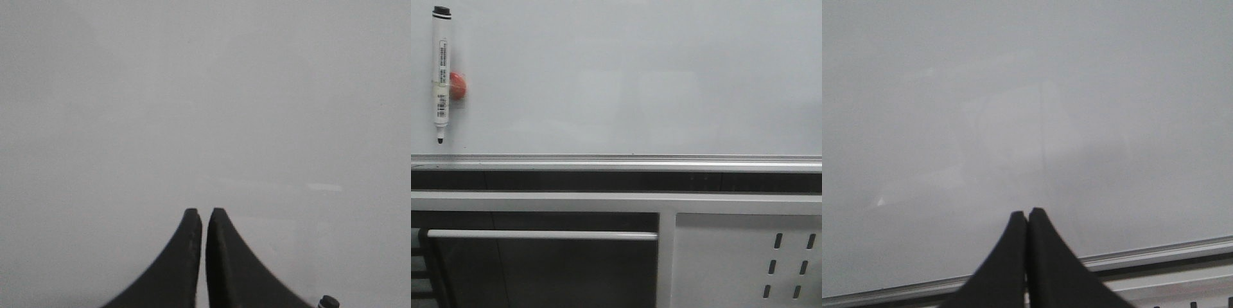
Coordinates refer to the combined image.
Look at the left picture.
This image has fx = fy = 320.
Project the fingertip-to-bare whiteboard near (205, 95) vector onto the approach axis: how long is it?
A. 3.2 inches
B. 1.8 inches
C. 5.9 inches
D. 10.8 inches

C.

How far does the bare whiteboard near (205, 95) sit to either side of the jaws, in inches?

0.1 inches to the right.

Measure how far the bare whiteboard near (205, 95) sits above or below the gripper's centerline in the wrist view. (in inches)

0.7 inches up.

